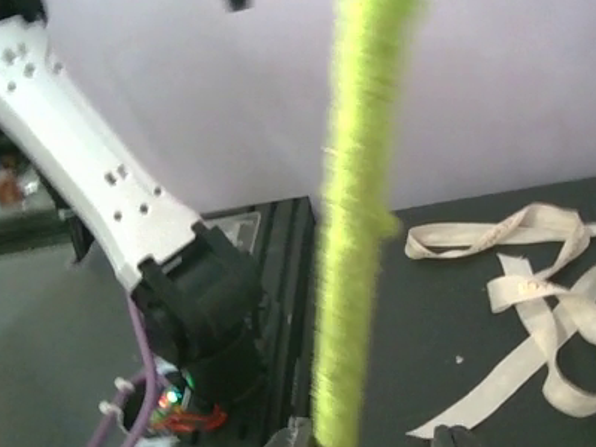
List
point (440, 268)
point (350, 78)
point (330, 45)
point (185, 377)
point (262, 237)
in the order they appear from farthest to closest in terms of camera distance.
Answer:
point (262, 237) > point (330, 45) > point (440, 268) > point (185, 377) > point (350, 78)

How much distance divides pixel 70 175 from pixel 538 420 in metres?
0.370

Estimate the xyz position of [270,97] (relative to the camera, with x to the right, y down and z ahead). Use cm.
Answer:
(-3.1, -14.5, 69.1)

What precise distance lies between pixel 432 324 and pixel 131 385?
27.8 centimetres

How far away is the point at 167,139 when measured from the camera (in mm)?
736

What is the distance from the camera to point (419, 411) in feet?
1.437

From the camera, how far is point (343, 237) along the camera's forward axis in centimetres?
7.2

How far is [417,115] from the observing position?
68.4 cm

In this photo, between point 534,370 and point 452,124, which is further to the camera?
point 452,124

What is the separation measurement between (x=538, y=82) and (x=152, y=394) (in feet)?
1.709

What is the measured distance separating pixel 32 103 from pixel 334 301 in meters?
0.391

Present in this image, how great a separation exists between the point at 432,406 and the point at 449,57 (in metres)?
0.391

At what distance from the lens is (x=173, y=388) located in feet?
1.614

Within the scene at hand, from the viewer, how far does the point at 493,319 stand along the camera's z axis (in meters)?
0.497

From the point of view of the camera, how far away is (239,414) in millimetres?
471

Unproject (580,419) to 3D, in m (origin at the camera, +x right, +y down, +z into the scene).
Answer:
(0.202, 0.140, 0.392)

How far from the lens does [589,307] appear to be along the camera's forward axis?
46.1 centimetres

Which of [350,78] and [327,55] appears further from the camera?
[327,55]

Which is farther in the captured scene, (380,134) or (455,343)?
(455,343)

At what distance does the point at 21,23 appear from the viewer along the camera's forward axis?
423 millimetres

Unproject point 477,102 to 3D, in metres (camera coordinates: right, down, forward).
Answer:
(0.209, -0.141, 0.669)

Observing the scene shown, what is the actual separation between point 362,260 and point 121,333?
1.956 feet

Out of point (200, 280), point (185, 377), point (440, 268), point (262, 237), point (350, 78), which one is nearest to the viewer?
point (350, 78)
